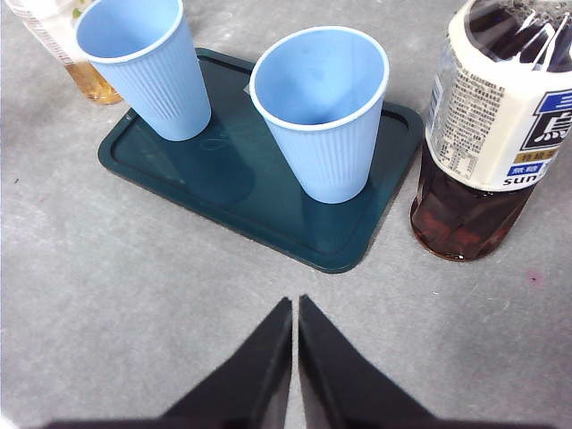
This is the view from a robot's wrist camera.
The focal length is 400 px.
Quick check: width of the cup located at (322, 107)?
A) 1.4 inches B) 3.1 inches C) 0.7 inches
B
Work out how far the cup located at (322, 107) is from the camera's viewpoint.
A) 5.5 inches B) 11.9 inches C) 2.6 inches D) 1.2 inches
B
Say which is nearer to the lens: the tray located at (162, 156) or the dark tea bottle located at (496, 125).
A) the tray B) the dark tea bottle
B
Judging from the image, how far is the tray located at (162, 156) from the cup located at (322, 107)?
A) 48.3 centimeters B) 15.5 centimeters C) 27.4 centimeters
B
